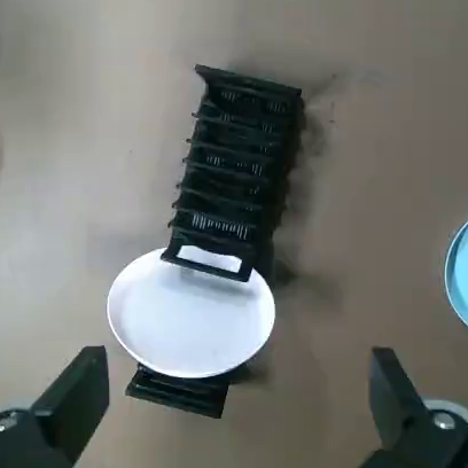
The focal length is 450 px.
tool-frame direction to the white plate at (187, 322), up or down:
down
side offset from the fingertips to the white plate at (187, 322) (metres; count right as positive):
-0.080
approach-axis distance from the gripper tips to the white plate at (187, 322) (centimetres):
32.5
